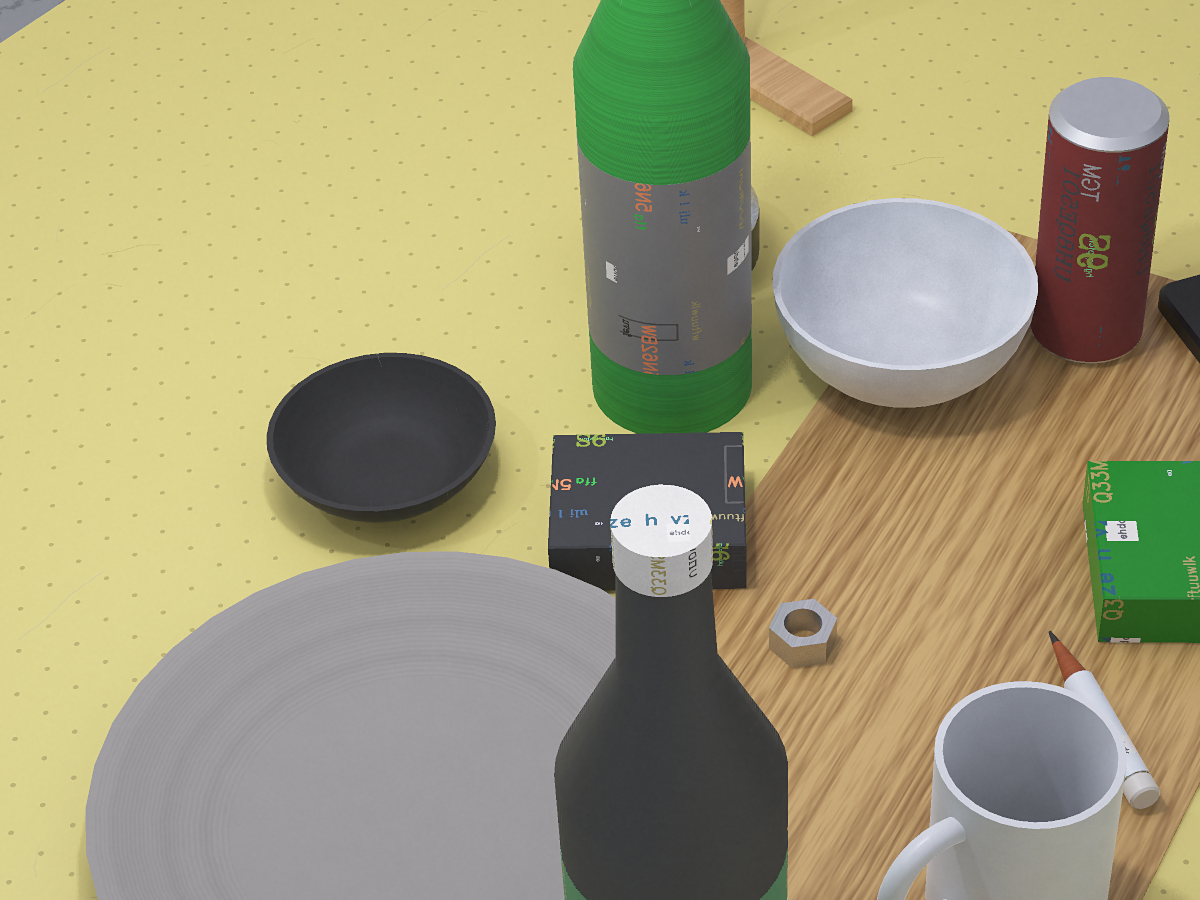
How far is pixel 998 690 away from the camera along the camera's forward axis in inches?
40.26

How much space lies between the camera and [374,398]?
1.269 metres

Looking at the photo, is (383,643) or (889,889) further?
(383,643)

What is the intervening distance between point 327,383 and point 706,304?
185 mm

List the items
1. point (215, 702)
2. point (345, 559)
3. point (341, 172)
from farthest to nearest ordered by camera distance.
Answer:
1. point (341, 172)
2. point (345, 559)
3. point (215, 702)

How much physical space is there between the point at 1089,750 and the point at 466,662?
0.275 m

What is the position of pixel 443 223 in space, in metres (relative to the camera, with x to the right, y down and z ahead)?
(-0.080, -0.116, 1.381)

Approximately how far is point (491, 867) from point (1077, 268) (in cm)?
39.5

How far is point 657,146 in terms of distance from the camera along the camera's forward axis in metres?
1.142

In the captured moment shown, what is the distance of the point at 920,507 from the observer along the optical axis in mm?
1219

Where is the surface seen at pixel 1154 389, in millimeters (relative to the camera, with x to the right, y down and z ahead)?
(259, -28, 1268)

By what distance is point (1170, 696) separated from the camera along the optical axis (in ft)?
3.717

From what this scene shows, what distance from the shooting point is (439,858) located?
108.4 centimetres

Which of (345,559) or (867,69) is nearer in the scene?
(345,559)

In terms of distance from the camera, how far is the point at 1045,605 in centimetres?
117.3

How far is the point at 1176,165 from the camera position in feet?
4.558

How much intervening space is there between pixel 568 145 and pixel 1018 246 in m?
0.271
